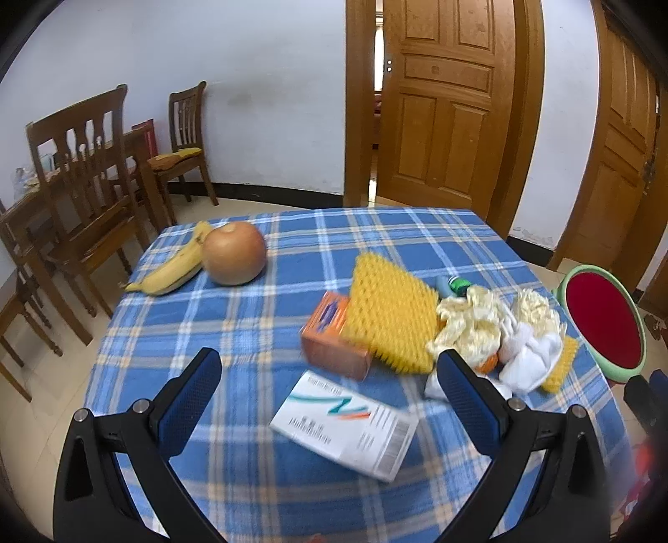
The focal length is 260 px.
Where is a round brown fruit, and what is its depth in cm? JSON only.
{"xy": [233, 249], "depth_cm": 23.9}
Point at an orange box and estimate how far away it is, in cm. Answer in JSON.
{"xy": [328, 351], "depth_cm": 17.7}
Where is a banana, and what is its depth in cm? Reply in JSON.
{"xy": [184, 265], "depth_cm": 26.0}
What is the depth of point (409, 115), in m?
1.291
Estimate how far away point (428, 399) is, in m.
0.175
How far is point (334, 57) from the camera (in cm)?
94.2
